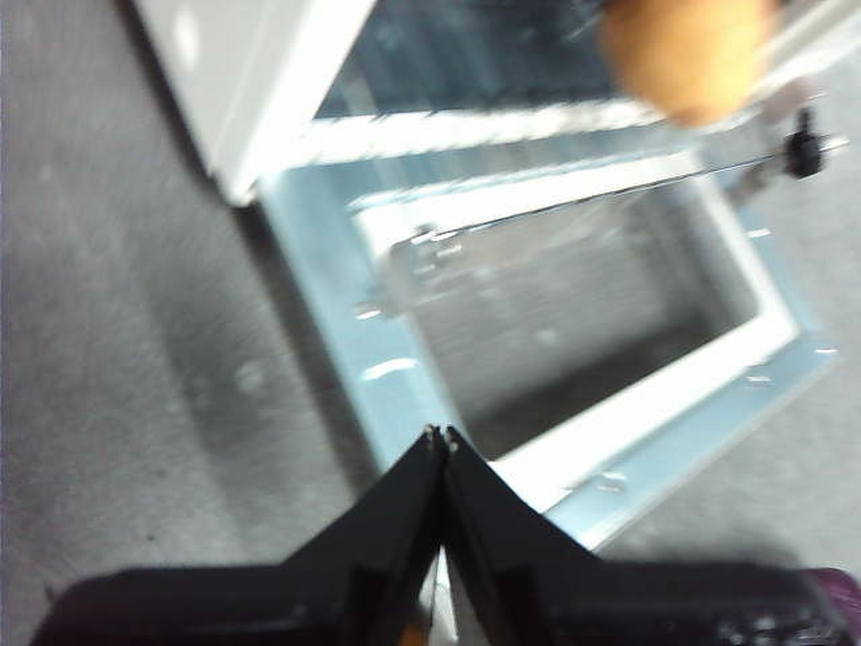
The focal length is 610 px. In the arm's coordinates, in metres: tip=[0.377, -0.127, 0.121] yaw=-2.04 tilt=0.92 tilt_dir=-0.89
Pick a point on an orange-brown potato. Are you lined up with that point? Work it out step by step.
Orange-brown potato: pixel (686, 53)
Where the gripper would land, going straight down: (294, 535)
Error right in the picture ~ 0.103 m
Error up in the picture ~ 0.170 m
Picture right, in the arm's axes = (cos(yaw), sin(yaw)) = (cos(-2.04), sin(-2.04)) = (-0.452, -0.892)
Picture up, in the arm's axes = (-sin(yaw), cos(yaw)) = (0.892, -0.452)
Move = error right * picture right + error up * picture up = 0.103 * (-0.452, -0.892) + 0.170 * (0.892, -0.452) = (0.105, -0.169) m
New position = tip + move = (0.377, -0.127) + (0.105, -0.169) = (0.482, -0.296) m
Distance to move = sqrt(0.105**2 + (-0.169)**2) = 0.199 m
Lined up (within 0.02 m)? 0.199 >= 0.02, so no
